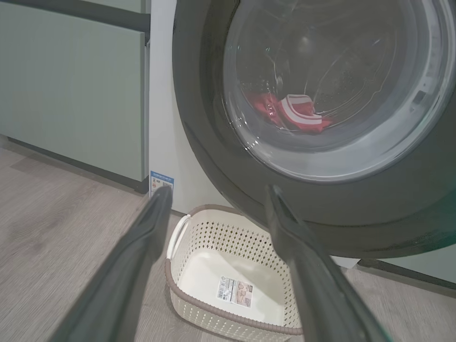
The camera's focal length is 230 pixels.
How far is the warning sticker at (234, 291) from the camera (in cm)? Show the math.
Physical size ≈ 8.5 cm
Edges: (218, 287), (251, 296)
Size in the image = √((251 - 218)² + (296 - 287)²) = 34 px
Distance = focal length · physical size / size in the image = 230 · 8.5 / 34 = 57.5 cm
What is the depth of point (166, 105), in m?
0.516
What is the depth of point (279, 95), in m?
0.546
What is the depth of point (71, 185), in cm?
76.5
